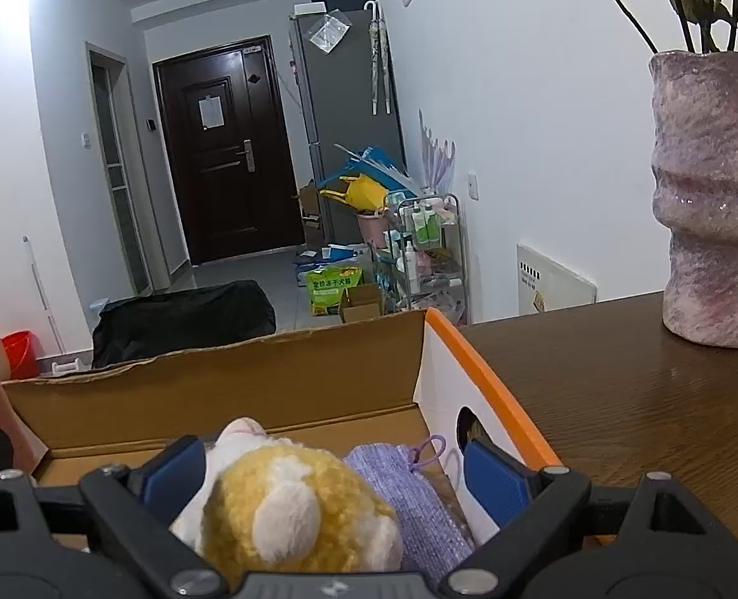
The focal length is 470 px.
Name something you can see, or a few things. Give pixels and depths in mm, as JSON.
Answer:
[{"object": "wooden table", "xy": [685, 446], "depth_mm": 232}, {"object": "box", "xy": [221, 376], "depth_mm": 296}, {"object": "purple knitted pouch", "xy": [418, 503], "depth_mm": 182}]

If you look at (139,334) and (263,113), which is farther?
(263,113)

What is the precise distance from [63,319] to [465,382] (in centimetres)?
283.0

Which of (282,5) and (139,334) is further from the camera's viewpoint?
(282,5)

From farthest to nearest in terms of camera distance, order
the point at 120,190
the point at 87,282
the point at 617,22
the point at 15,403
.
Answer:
the point at 120,190 > the point at 87,282 > the point at 617,22 > the point at 15,403

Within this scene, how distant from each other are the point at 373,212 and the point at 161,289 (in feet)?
7.452

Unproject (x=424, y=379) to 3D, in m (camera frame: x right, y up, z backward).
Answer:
(0.036, -0.051, -0.301)

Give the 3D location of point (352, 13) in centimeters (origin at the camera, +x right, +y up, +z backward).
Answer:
(-7.4, 177.2, -253.0)

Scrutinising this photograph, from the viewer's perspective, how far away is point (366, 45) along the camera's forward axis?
102.37 inches

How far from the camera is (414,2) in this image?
183.4 cm

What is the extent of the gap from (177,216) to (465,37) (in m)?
3.818

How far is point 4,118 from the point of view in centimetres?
195.8

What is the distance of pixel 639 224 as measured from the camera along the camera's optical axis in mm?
765

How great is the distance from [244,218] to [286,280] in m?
1.266

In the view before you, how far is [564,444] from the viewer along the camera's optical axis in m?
0.259

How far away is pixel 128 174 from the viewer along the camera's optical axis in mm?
3476

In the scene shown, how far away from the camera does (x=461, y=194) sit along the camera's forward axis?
1850mm

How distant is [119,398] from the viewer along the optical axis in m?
0.291
